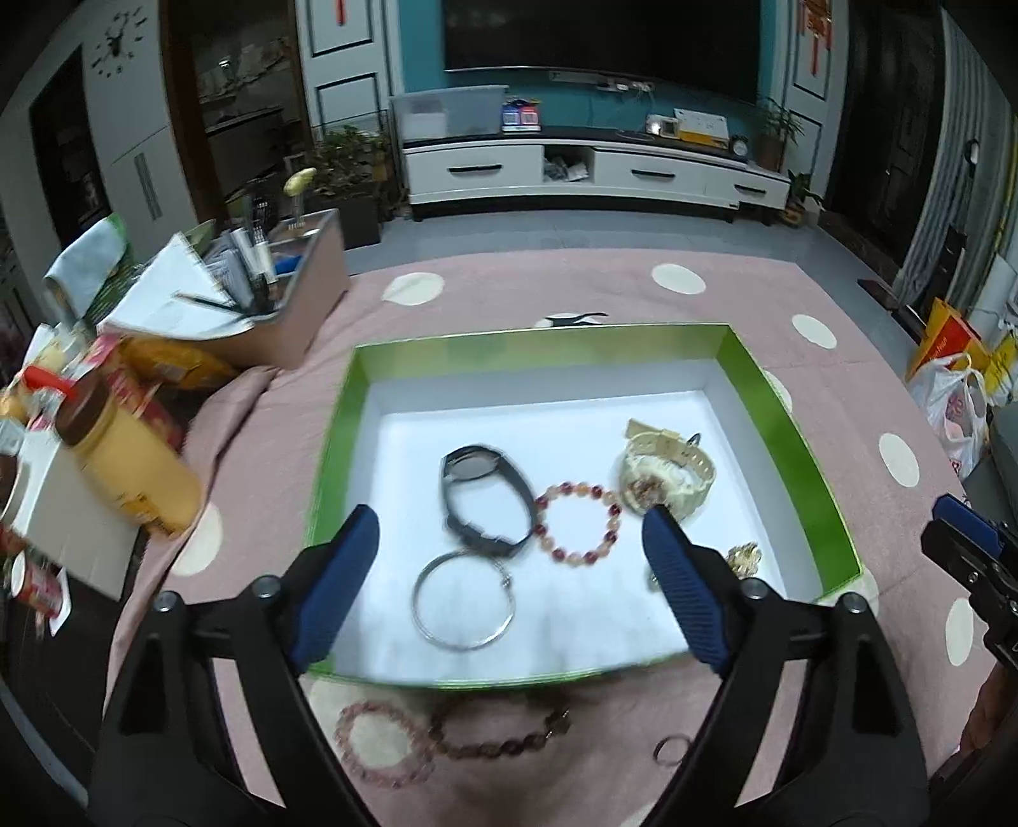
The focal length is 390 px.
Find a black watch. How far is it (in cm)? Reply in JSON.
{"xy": [468, 463], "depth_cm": 24.6}
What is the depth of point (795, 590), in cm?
17.7
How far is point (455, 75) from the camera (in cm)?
137.7
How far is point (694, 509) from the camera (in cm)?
22.4
